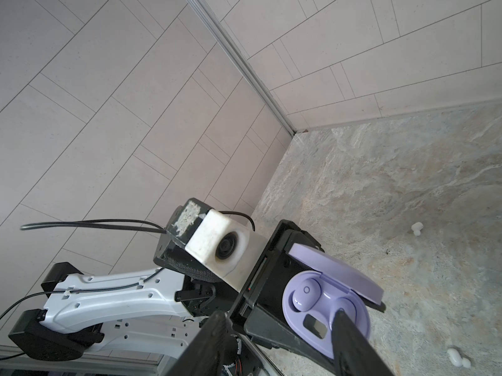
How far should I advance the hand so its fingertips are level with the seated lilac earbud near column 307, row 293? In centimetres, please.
4.3cm
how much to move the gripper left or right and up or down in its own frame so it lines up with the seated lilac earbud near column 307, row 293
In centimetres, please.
right by 2.4cm and down by 3.0cm
